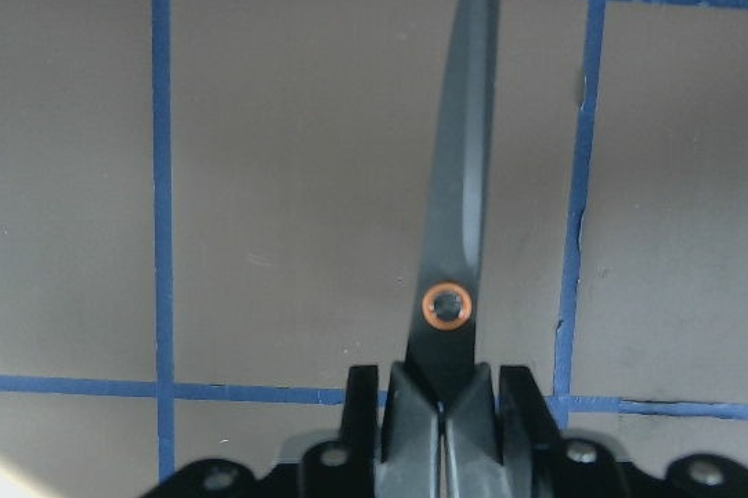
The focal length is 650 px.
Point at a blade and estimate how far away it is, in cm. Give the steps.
Position in the image: (441, 345)
Edge pixels: (433, 158), (487, 162)
Apparent span = √((487 − 433)² + (162 − 158)²) = 54 px
True span ≈ 1.2 cm
Distance = focal length × true span / apparent span = 650 × 1.2 / 54 = 14.4 cm
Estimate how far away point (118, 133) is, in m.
0.362
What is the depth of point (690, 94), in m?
0.366
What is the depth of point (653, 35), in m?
0.360
